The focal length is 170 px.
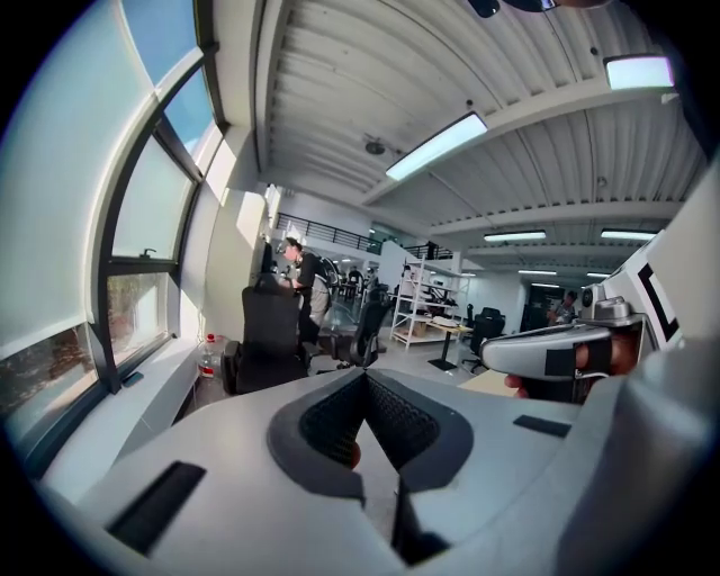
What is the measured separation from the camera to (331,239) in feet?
16.887

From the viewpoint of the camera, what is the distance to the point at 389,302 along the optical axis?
5.530ft

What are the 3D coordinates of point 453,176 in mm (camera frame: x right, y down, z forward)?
(1254, -1536, 1952)

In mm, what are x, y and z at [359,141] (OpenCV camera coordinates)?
(-47, -1736, 1663)

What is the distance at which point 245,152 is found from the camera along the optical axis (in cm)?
132.0

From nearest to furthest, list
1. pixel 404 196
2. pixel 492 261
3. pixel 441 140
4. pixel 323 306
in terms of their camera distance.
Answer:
pixel 441 140
pixel 323 306
pixel 404 196
pixel 492 261

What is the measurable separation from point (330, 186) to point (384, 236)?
2663mm

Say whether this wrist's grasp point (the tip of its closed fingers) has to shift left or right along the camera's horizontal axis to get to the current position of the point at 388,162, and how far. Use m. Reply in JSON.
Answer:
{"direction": "right", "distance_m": 0.333}

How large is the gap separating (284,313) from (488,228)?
384.5 cm

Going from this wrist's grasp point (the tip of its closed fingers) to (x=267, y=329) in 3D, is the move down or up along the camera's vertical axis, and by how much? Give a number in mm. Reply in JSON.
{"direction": "down", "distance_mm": 294}

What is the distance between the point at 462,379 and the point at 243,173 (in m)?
4.058

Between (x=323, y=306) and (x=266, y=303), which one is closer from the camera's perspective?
(x=266, y=303)

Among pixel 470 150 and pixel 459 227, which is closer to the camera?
pixel 470 150

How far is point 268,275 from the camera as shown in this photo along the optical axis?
130.3 cm

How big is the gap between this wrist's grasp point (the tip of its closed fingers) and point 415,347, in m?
3.843

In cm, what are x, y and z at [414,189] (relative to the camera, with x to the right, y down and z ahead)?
(85.9, -163.4, 257.0)

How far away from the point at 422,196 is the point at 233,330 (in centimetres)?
332.6

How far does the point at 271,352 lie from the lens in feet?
4.095

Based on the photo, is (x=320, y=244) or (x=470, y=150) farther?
(x=320, y=244)

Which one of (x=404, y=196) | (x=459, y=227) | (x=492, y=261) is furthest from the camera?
(x=492, y=261)

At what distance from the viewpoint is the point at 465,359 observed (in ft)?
9.241

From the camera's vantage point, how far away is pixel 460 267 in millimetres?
4432

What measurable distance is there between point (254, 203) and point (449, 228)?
12.081ft

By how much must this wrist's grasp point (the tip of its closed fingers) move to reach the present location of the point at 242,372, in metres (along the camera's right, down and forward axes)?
(-0.817, 0.526, 0.816)

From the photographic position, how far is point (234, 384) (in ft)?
3.800

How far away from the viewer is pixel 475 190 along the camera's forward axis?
211.1 centimetres

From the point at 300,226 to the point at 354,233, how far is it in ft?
5.695
